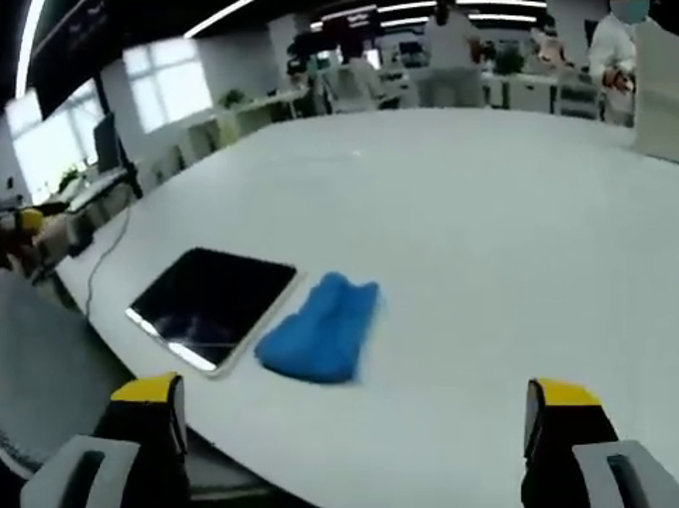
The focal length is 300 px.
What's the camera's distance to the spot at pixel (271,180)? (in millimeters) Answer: roughly 653 mm
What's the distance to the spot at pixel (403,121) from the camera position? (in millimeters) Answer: roughly 927 mm
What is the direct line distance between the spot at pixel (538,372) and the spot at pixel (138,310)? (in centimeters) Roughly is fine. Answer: roughly 46 cm
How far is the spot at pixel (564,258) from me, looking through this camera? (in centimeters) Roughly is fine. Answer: roughly 27 cm
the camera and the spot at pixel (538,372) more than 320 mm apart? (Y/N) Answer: N
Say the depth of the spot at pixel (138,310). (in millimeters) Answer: roughly 339 mm
